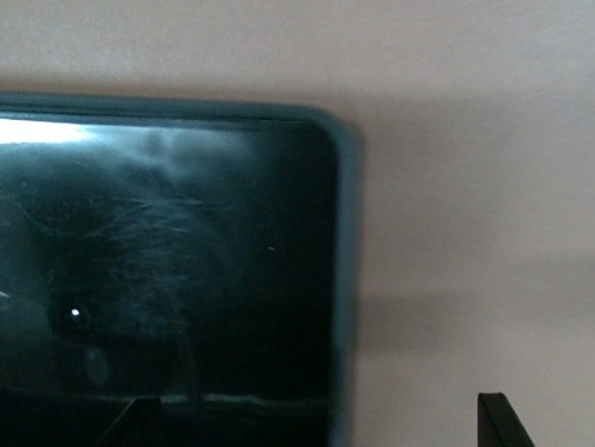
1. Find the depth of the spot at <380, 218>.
Approximately 0.244 meters.
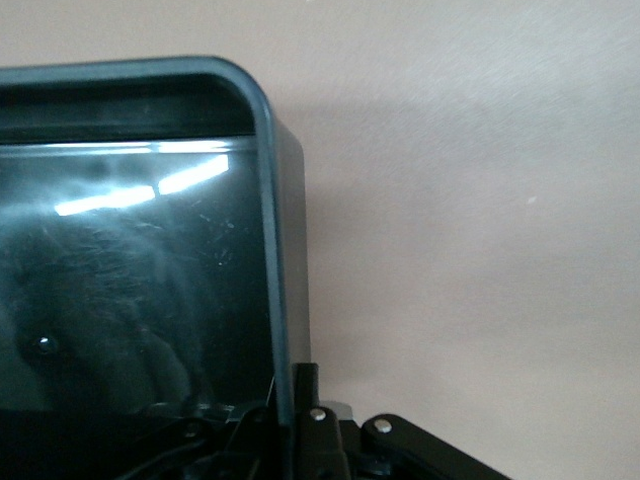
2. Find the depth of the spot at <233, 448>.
Approximately 0.098 meters.
